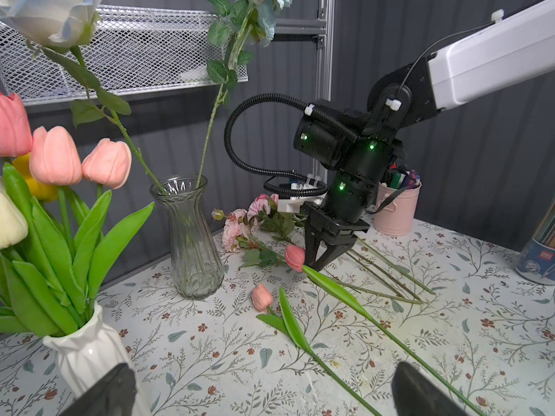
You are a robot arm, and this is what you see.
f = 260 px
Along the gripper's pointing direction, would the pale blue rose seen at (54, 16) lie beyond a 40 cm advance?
no
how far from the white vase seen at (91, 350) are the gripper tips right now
The gap is 24.0 cm.
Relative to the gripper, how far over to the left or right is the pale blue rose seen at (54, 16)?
Roughly 14.8 cm left.
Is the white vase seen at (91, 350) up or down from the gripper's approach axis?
You'd move down.
